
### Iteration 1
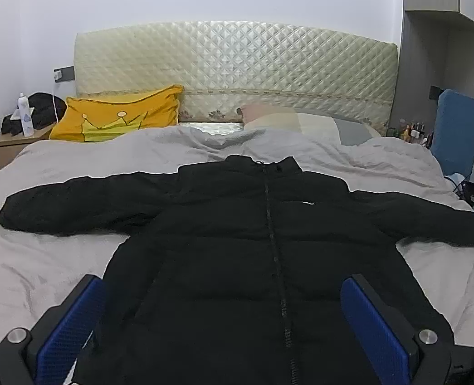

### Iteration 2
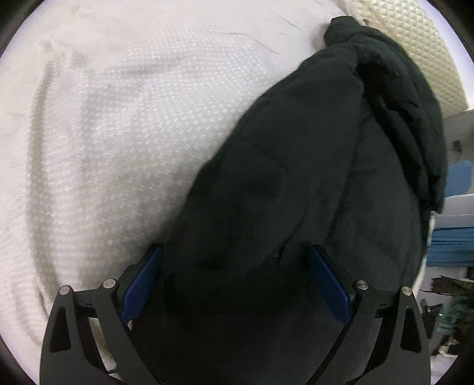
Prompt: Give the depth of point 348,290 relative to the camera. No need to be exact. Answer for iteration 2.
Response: Roughly 63 millimeters.

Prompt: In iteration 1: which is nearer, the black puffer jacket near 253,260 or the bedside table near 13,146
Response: Pretty sure it's the black puffer jacket.

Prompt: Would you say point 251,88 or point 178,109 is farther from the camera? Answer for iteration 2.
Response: Point 251,88.

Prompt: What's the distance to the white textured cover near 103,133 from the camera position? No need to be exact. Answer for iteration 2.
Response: Approximately 103 millimeters.

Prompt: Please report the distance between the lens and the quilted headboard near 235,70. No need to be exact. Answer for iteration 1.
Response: Estimated at 1255 millimeters.

